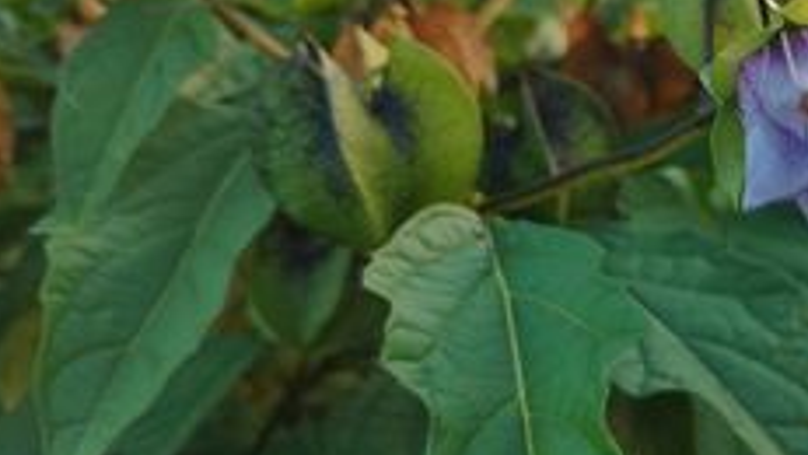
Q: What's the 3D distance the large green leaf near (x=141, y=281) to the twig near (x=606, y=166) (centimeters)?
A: 7.5
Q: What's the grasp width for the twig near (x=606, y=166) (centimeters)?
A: 0.3
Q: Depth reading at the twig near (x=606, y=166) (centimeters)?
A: 45.3
